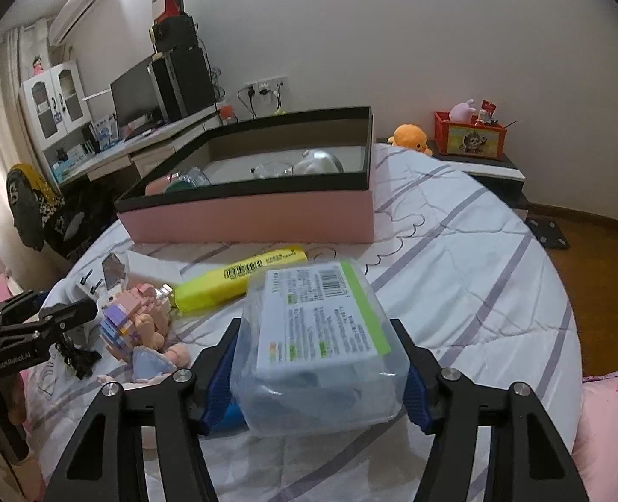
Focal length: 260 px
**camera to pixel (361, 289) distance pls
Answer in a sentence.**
Measured from the camera, pixel (361, 289) is 11.4 centimetres away.

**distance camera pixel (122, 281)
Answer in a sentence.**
From the look of it, pixel (122, 281) is 16.0 centimetres from the camera.

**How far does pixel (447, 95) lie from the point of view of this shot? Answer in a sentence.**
The distance between the lens and pixel (447, 95) is 100.0 centimetres.

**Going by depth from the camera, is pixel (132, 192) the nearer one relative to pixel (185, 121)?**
Yes.

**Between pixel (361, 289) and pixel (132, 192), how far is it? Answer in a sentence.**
The 3D distance between pixel (132, 192) and pixel (361, 289) comes to 30.0 centimetres.

